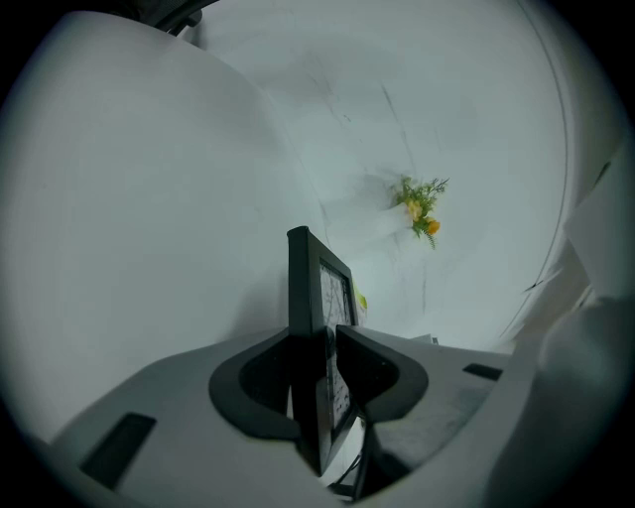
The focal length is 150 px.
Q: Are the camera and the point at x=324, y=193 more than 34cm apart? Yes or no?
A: Yes
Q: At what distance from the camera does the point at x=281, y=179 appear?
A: 24.3cm or so.
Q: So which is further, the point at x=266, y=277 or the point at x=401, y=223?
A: The point at x=401, y=223 is more distant.
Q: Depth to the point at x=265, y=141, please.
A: Approximately 22.3cm.
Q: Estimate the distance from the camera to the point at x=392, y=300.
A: The point at x=392, y=300 sits about 66.1cm away.
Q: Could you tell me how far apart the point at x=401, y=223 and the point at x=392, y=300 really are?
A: roughly 44.9cm
